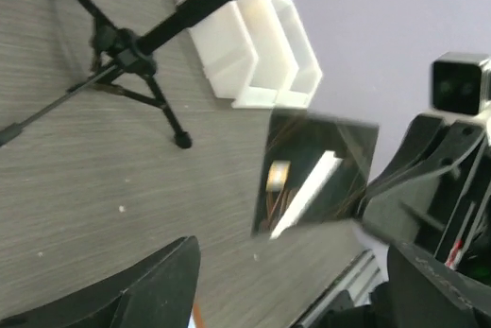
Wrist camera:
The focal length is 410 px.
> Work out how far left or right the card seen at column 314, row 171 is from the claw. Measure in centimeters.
Right 1.1 centimeters.
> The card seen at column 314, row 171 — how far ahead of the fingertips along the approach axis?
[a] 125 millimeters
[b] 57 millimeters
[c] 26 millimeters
b
